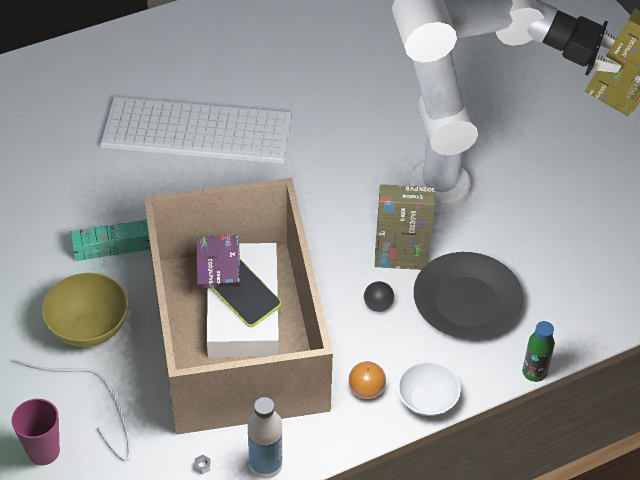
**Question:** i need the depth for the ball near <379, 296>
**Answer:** 2.44 m

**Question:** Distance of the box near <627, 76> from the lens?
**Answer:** 2.48 m

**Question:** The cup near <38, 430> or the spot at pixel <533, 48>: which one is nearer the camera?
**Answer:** The cup near <38, 430>

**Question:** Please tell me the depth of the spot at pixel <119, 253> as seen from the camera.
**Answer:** 2.55 m

